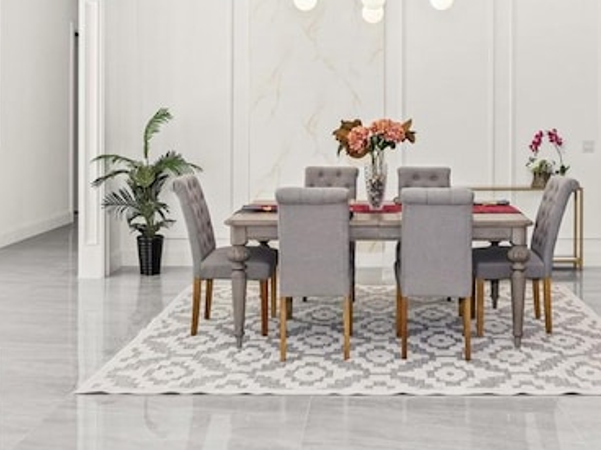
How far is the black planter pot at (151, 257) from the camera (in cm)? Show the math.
Endpoints: (150, 235), (150, 276)
Real span ≈ 34.5 cm
Span in the image = 276 - 235 = 41 px
Focal length ≈ 770 px
Distance = focal length × real span / span in the image = 770 × 34.5 / 41 = 647.9 cm
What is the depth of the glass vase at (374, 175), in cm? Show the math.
Endpoints: (375, 150), (375, 208)
Real span ≈ 36.6 cm
Span in the image = 208 - 150 = 58 px
Distance = focal length × real span / span in the image = 770 × 36.6 / 58 = 485.9 cm
